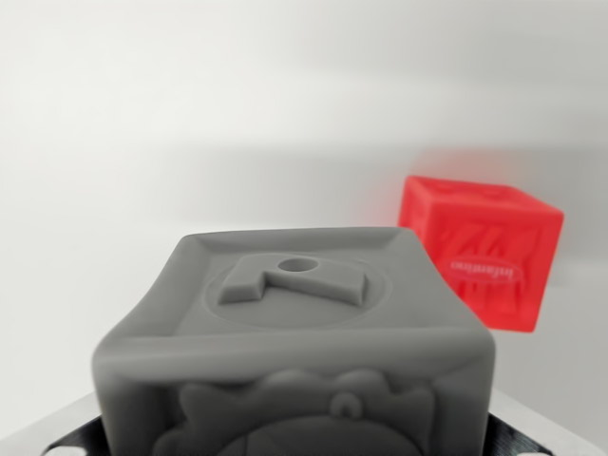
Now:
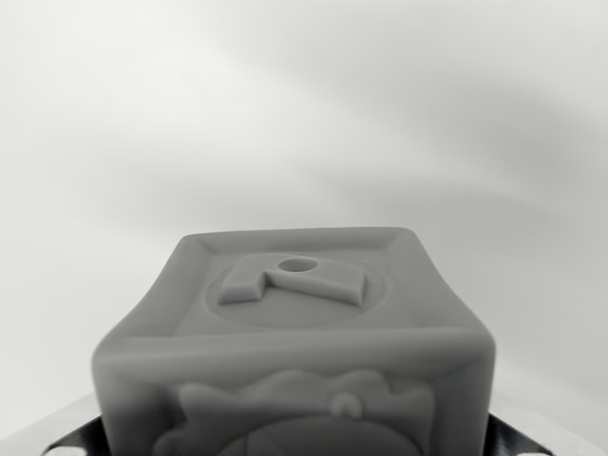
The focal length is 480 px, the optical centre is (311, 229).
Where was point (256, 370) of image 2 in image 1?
moved
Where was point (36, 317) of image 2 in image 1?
out of view
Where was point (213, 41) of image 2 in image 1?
out of view
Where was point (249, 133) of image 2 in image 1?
out of view
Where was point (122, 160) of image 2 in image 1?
out of view
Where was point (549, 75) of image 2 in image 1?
out of view
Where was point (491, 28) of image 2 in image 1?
out of view
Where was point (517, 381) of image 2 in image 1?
[74, 206]
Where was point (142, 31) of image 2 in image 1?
out of view
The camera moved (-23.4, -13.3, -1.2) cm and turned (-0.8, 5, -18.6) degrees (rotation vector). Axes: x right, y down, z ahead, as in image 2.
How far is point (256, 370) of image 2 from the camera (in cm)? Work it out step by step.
In image 1: it moved, so can't triangulate
Depth ≈ 7.0 cm
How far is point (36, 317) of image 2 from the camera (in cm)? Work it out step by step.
In image 1: out of view, so can't triangulate
Depth ≈ 24.0 cm
